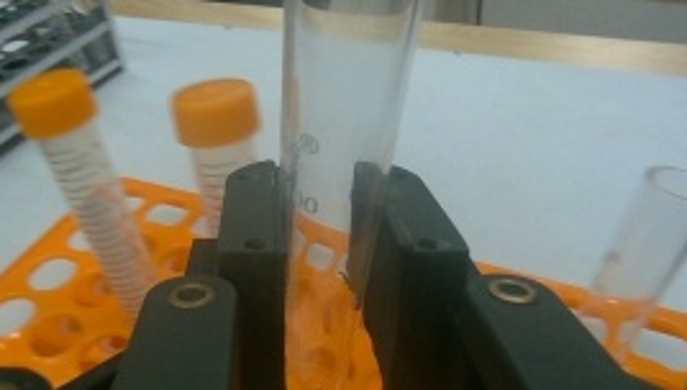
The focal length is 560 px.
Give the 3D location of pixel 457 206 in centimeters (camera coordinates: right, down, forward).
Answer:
(5.8, 0.6, 30.0)

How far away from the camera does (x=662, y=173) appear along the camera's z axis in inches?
5.27

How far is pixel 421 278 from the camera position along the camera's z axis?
7.8 centimetres

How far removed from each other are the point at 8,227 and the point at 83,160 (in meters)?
0.186

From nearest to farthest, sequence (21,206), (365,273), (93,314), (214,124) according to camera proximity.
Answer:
1. (365,273)
2. (214,124)
3. (93,314)
4. (21,206)

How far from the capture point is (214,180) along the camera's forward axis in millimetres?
139

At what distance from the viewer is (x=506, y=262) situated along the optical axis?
10.53 inches

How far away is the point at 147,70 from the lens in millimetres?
432

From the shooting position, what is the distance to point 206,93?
0.132 metres

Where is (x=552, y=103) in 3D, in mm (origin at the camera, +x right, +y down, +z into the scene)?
(133, -58, 379)

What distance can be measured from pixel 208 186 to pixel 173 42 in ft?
1.221

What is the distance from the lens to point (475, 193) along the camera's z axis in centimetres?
30.7

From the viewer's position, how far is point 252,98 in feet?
0.439

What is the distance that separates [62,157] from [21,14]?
0.261m

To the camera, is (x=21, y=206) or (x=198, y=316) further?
(x=21, y=206)

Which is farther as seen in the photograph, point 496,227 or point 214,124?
point 496,227

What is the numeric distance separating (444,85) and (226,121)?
0.294 meters

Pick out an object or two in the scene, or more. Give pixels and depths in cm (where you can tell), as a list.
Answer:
- orange plastic tube rack (55, 293): 18.9 cm
- open-topped clear glass test tube (349, 101)
